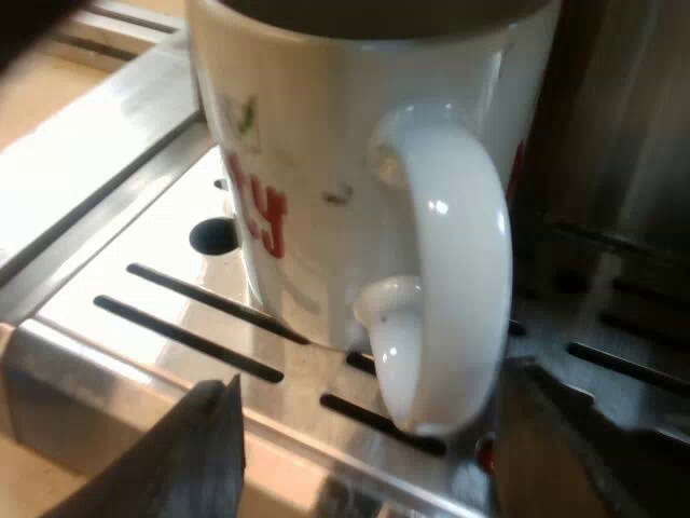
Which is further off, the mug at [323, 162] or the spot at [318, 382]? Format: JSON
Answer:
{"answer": "spot at [318, 382]"}
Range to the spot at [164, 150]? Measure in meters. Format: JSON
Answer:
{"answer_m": 0.269}
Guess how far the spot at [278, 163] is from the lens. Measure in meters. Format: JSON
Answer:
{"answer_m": 0.149}
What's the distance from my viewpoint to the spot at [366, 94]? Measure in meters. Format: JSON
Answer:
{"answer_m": 0.130}
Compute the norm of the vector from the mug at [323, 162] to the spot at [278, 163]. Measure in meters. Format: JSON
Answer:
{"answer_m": 0.012}
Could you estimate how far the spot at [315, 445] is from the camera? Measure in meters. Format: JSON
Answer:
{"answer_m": 0.175}
